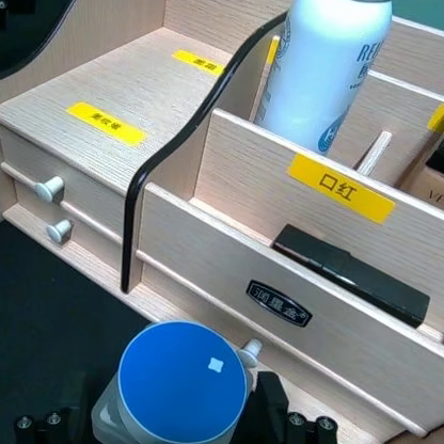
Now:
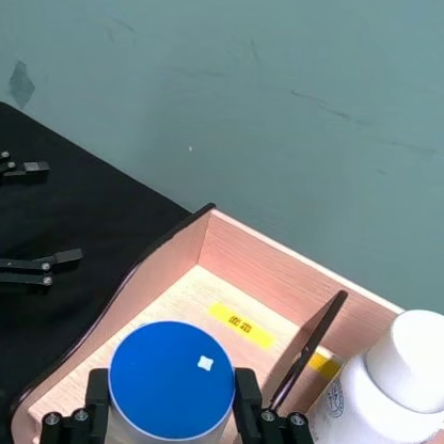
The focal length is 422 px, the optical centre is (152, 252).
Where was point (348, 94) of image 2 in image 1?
out of view
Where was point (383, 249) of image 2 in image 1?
hidden
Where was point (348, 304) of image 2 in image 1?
hidden
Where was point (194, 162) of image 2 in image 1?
out of view
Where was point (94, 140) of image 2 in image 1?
out of view
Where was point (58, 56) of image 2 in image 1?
out of view
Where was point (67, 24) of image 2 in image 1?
out of view
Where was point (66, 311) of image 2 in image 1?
hidden
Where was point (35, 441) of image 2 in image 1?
[3, 165]
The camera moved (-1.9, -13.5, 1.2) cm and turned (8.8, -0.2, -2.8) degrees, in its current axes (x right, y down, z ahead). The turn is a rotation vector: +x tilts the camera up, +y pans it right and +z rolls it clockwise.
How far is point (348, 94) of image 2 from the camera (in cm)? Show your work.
Match in image 1: out of view, so can't triangulate
Depth by eye ≈ 36.6 cm
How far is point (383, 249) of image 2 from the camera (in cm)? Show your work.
Match in image 1: hidden, so can't triangulate
Depth by eye ≈ 40.6 cm
